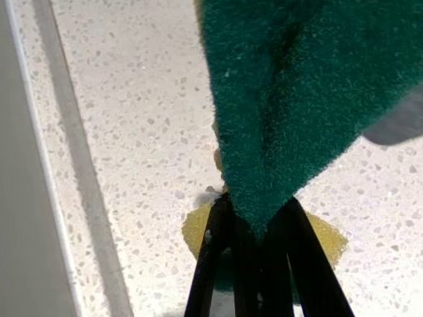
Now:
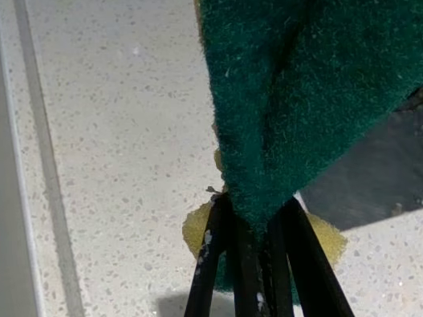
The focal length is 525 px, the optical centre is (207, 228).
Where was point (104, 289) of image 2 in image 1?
[135, 221]
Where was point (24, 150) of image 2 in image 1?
[33, 74]
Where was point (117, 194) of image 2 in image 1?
[141, 114]
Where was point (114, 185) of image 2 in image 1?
[137, 104]
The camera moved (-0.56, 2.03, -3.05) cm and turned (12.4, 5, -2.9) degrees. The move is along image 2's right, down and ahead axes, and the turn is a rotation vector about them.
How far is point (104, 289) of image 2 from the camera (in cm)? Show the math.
In image 1: (135, 221)
Lens distortion: small
Corrected for the turn = (135, 221) rotated by (-12.4, -5, 2.9) degrees = (83, 332)
Disparity in y = 332 - 289 = 43 px
Pixels from centre = 332 - 228 = 104 px
Depth = (focal length * move down - pixels from centre * move ahead) / disparity = (525 * 2.03 - 104 * (-3.05)) / 43 = (1065.75 - (-317.2)) / 43 = 1382.95 / 43 = 32.2 cm
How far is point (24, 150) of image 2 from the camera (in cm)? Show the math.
In image 1: (33, 74)
Lens distortion: small
Corrected for the turn = (33, 74) rotated by (-12.4, -5, 2.9) degrees = (-6, 179)
Disparity in x = -6 - 24 = -30 px
Pixels from centre = -6 - 207 = -213 px
Depth = (focal length * move right - pixels from centre * move ahead) / disparity = (525 * (-0.56) - (-213) * (-3.05)) / (-30) = (-294 - 649.65) / (-30) = -943.65 / (-30) = 31.5 cm
